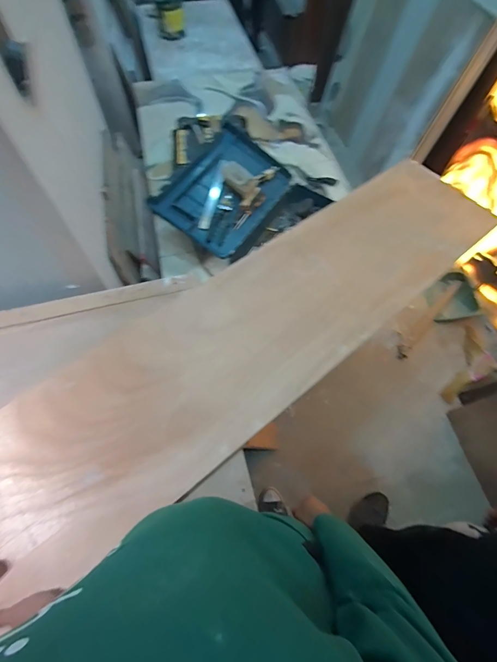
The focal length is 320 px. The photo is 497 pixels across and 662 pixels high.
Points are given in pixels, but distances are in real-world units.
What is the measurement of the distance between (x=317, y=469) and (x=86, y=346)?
103.2 cm

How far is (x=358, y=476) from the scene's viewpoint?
133.4 cm

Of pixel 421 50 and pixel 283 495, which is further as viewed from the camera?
pixel 421 50

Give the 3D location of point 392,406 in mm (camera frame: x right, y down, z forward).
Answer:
(650, 343, 1460)

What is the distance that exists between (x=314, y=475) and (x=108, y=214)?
1254 mm

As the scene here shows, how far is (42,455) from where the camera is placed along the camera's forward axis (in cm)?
68.4

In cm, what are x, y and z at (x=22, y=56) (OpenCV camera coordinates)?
(-40.5, -49.3, 58.1)

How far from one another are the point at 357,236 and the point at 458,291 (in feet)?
3.591

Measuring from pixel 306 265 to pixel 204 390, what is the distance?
1.447 ft

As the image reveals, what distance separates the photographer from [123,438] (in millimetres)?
700

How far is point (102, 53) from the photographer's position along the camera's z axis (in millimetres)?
1681

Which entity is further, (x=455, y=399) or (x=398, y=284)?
(x=455, y=399)

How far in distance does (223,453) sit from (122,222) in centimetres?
86.8

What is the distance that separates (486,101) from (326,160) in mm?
752

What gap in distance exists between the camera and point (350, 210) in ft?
3.245

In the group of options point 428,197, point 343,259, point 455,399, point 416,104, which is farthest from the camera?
point 416,104

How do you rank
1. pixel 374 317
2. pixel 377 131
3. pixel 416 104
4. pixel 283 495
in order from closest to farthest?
pixel 374 317
pixel 283 495
pixel 416 104
pixel 377 131

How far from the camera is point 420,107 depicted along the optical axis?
63.88 inches

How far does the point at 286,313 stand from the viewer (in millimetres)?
846

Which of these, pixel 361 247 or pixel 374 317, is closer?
pixel 374 317

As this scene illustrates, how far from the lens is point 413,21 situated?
5.169 ft

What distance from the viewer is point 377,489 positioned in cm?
132.5

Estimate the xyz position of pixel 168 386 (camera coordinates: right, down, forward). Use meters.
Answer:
(-0.185, 0.130, 0.752)
